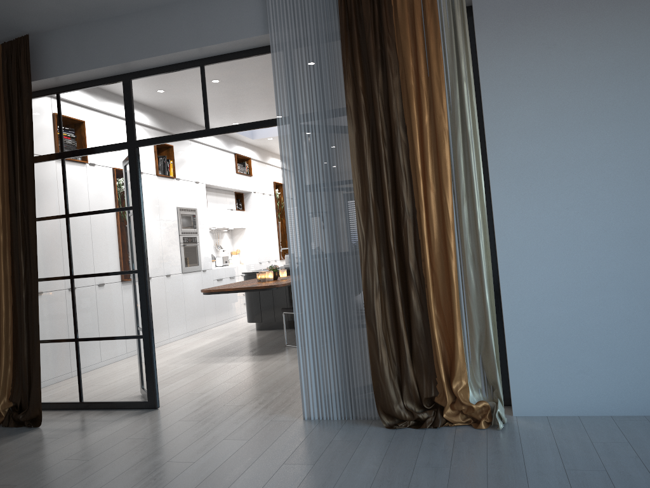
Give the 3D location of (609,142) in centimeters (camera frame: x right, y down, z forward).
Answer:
(171, -52, 339)

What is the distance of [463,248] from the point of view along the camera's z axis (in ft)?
11.6

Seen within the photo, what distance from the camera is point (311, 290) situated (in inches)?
152

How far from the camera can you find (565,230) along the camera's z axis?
11.3 ft

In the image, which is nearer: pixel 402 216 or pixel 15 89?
pixel 402 216

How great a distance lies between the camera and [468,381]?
3.54 m

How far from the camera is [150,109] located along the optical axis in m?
4.50

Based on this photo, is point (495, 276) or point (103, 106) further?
point (103, 106)

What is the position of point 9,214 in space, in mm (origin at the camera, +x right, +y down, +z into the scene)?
(-2536, -119, 4528)

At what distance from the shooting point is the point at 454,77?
3568 millimetres

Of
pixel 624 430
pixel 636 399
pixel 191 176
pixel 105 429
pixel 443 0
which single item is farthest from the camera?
pixel 191 176

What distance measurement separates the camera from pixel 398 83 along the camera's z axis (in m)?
3.66

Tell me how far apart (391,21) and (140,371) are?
3.26 m

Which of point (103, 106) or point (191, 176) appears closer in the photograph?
point (103, 106)

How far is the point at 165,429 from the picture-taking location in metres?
3.90

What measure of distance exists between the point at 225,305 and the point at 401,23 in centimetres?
702

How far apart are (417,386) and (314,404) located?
74 cm

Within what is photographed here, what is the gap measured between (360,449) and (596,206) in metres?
2.01

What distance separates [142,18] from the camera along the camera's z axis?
4274 mm

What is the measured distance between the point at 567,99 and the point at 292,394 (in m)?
2.96

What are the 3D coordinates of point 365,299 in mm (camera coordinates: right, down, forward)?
(259, 445, 3561)

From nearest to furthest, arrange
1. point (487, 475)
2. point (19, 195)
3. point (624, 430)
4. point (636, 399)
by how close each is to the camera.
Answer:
point (487, 475)
point (624, 430)
point (636, 399)
point (19, 195)

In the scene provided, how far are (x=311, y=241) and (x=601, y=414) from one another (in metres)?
2.09
